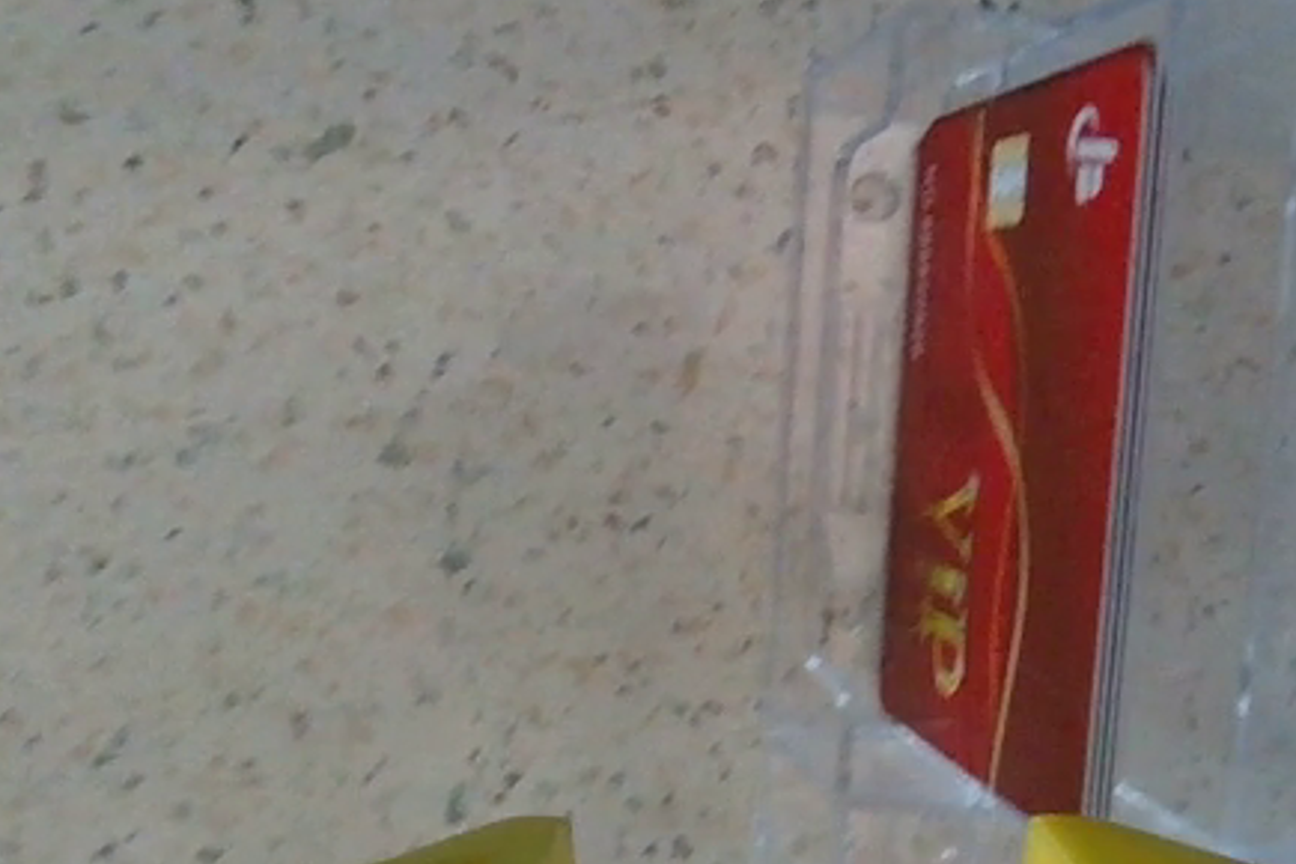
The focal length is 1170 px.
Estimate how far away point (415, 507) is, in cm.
16.6
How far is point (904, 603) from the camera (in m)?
0.168
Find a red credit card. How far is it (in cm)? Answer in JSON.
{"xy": [1023, 463], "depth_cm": 13.9}
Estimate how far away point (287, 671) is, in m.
0.165
